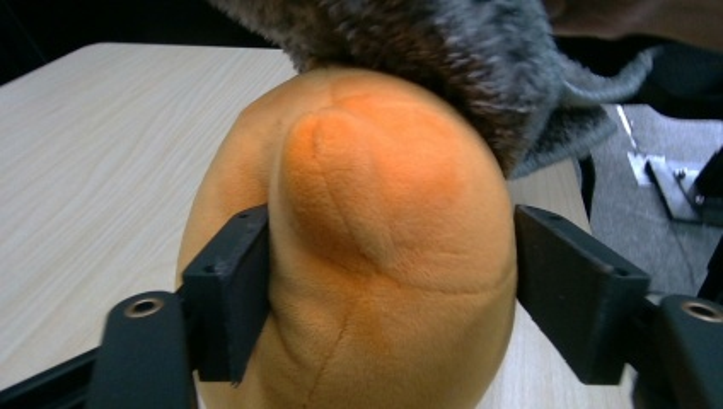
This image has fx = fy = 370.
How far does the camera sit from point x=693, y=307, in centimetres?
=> 6.2 cm.
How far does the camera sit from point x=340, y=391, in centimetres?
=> 7.5 cm.
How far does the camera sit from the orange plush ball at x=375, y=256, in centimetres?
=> 7.2 cm.
